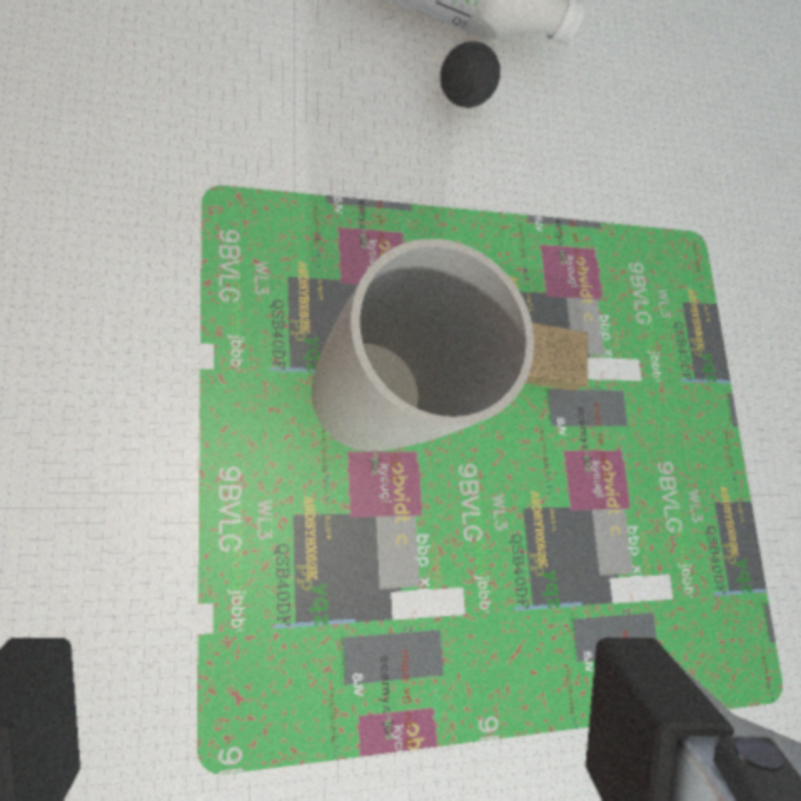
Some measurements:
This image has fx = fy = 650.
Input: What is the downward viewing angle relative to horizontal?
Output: 67 degrees
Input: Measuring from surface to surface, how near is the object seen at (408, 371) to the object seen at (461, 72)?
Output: 18.3 centimeters
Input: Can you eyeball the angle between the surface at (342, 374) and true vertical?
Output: 2 degrees
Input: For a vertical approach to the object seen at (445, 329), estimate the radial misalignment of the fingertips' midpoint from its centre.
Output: 14.8 centimeters
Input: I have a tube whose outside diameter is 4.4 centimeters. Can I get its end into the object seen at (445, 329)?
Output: Yep
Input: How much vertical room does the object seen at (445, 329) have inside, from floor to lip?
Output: 12.4 centimeters
